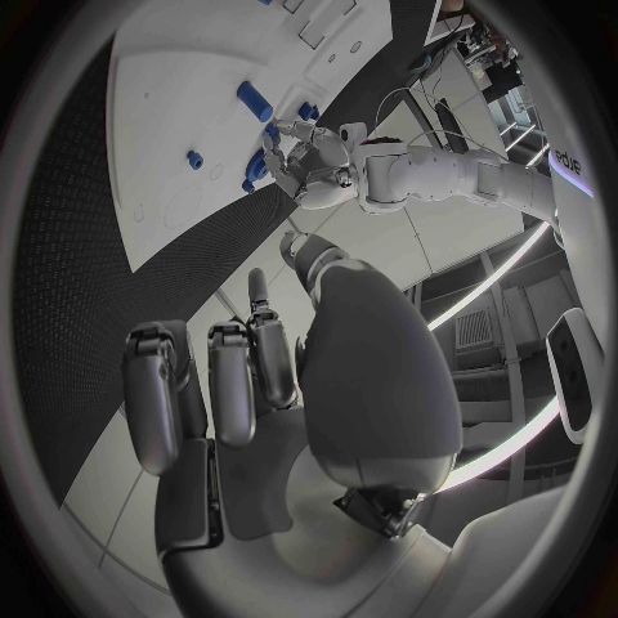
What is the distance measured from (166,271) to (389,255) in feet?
3.77

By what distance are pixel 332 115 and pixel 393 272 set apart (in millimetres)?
909

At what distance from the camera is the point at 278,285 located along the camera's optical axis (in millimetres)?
1167

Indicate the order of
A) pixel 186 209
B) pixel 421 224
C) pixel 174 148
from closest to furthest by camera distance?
pixel 174 148
pixel 186 209
pixel 421 224

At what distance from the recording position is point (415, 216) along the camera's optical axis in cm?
91.5

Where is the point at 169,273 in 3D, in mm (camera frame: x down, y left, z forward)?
(-59, 290, 303)

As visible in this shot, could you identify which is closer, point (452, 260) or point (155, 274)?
point (155, 274)

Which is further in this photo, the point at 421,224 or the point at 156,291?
the point at 421,224

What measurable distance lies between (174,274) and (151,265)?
0.11m

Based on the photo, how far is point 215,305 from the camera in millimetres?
1308

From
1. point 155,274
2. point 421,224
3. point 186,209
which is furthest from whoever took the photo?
point 421,224

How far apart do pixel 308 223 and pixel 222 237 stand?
0.75 meters

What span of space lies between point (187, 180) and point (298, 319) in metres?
1.08

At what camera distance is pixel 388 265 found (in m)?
1.07

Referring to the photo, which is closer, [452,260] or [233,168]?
[233,168]

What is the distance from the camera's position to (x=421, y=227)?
92.5 centimetres

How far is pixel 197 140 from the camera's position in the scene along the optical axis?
0.13m

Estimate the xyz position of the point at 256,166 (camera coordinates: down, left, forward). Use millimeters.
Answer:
(-201, 85, 263)

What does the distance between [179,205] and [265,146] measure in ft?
0.49

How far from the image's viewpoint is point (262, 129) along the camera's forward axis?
203mm

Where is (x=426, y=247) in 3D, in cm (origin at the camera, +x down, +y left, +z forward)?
(-31.8, -80.2, 95.7)

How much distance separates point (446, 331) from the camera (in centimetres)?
158.6

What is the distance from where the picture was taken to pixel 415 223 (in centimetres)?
92.8
